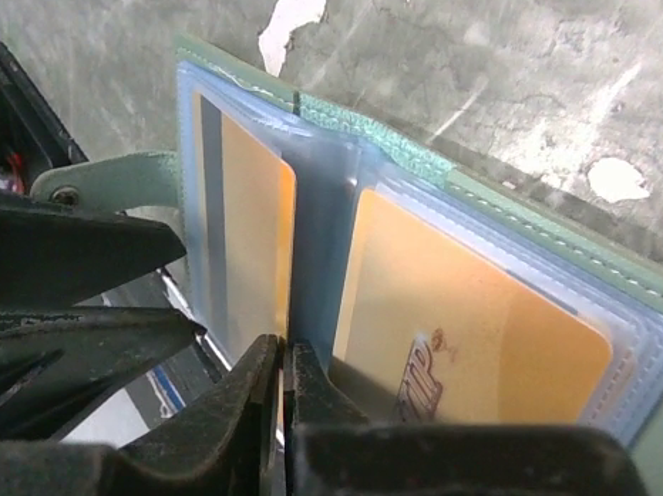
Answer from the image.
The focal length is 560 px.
Checking: how far is the spot at (x=464, y=155) from my camera right now?
~10.6 cm

Work out how far the spot at (x=574, y=392) is from the camera's viewpoint.
~9.3 cm

Find the depth of the spot at (x=547, y=30).
~8.9 cm

Nearer to camera: the spot at (x=43, y=415), or the spot at (x=369, y=203)?
the spot at (x=369, y=203)

